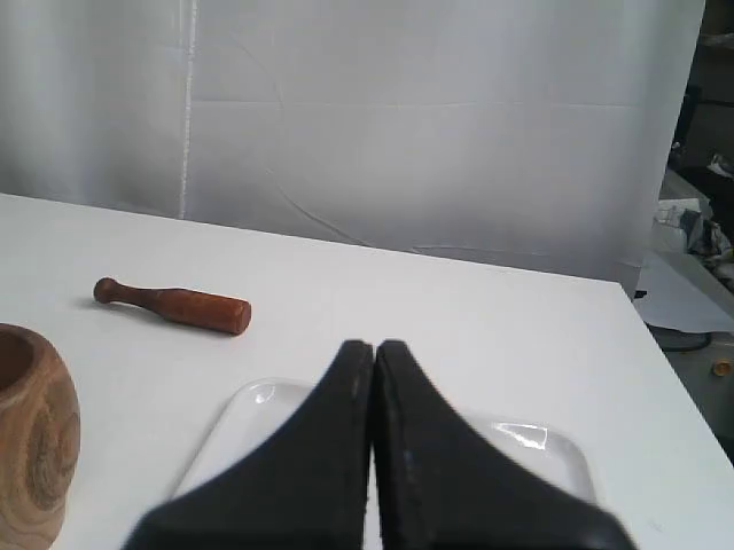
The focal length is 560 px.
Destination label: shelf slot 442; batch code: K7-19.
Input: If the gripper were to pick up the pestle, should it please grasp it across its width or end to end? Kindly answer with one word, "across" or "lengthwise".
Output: Across
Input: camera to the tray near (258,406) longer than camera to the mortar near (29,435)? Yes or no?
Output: yes
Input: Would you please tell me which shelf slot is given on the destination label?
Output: The destination label gives shelf slot 442.
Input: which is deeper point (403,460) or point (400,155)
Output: point (400,155)
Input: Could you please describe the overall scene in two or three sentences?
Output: A white tabletop holds a few objects, with a pale, translucent sheet hanging behind it. Brown wooden items sit toward the left, and a shallow white tray lies in front, partly hidden by the dark gripper. Some clutter is visible beyond the table on the right.
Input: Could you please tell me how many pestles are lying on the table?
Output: There is one pestle on the table.
